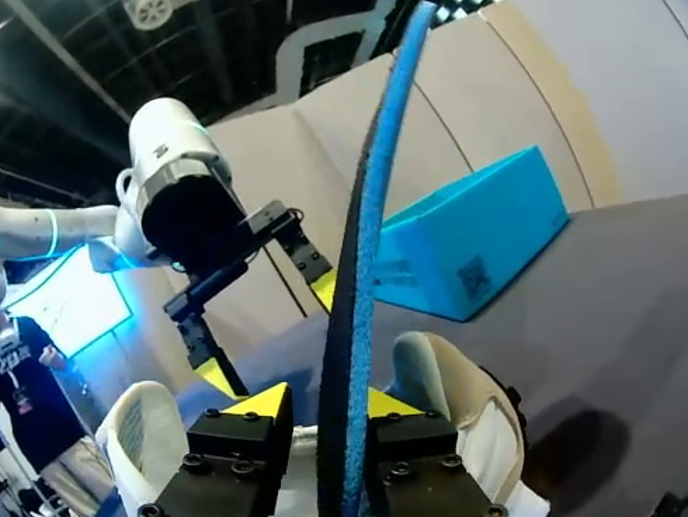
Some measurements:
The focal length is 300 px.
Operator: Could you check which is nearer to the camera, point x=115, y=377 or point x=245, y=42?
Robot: point x=115, y=377
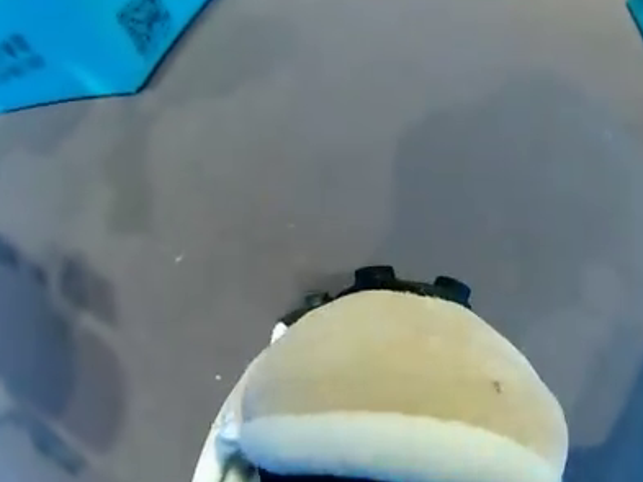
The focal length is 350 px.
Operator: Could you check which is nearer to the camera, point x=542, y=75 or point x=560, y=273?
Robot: point x=560, y=273
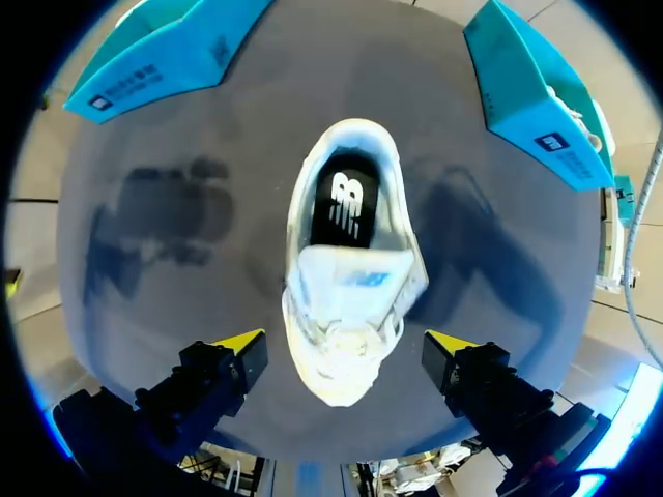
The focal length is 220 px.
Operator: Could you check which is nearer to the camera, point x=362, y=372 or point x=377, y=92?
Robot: point x=362, y=372
